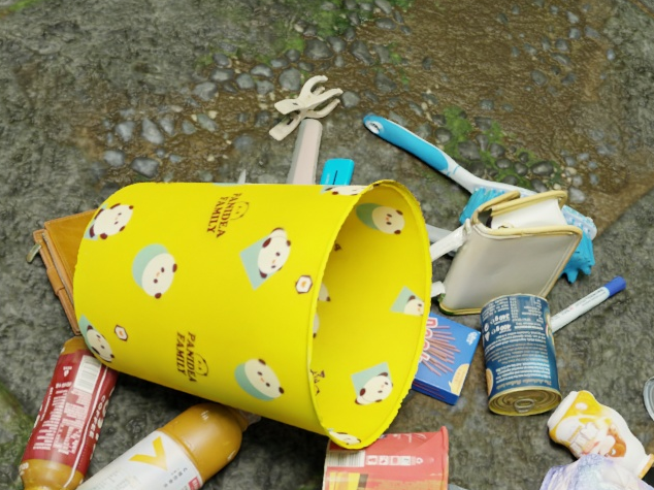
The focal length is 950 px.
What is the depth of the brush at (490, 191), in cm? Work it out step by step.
Edge pixels: (364, 125), (592, 246)
Physical span across the view ≈ 30.2 cm
Apparent span = √((592 − 364)² + (246 − 125)²) = 258 px
Distance = focal length × physical span / apparent span = 950 × 30.2 / 258 = 111.2 cm
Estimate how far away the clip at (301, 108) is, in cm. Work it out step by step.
Edge pixels: (270, 136), (339, 88)
Physical span across the view ≈ 9.9 cm
Apparent span = √((339 − 270)² + (136 − 88)²) = 84 px
Distance = focal length × physical span / apparent span = 950 × 9.9 / 84 = 112.0 cm
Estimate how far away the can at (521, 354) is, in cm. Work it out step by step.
Edge pixels: (514, 294), (526, 415)
Physical span across the view ≈ 12.8 cm
Apparent span = √((526 − 514)² + (415 − 294)²) = 122 px
Distance = focal length × physical span / apparent span = 950 × 12.8 / 122 = 99.7 cm
